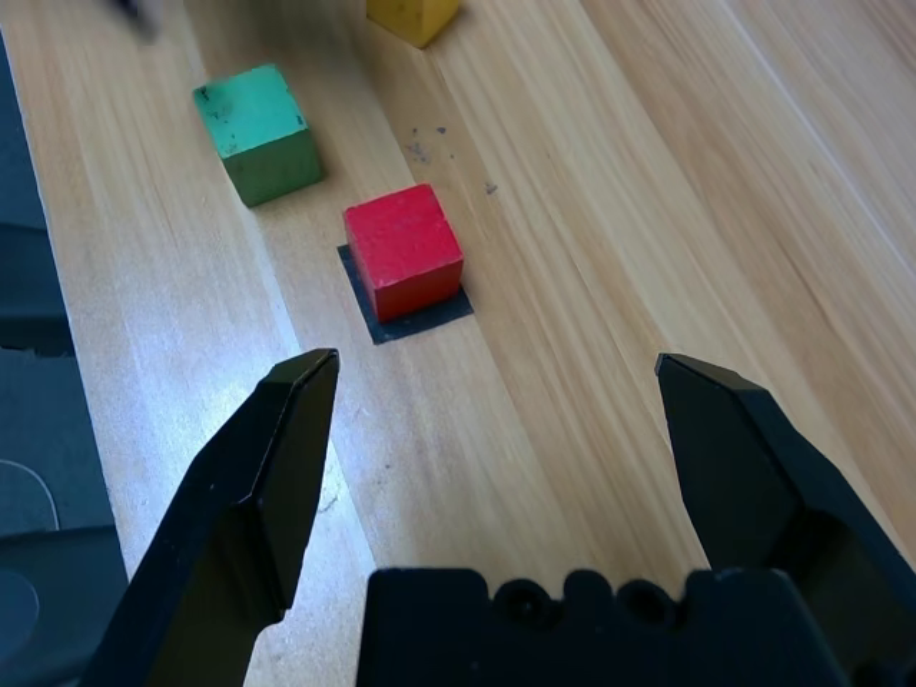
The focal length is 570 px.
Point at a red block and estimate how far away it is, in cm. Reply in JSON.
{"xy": [402, 242], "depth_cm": 23.1}
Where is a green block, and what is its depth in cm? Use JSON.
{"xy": [252, 118], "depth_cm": 24.5}
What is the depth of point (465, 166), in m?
0.286
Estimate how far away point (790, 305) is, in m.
0.277
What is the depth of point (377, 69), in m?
0.302
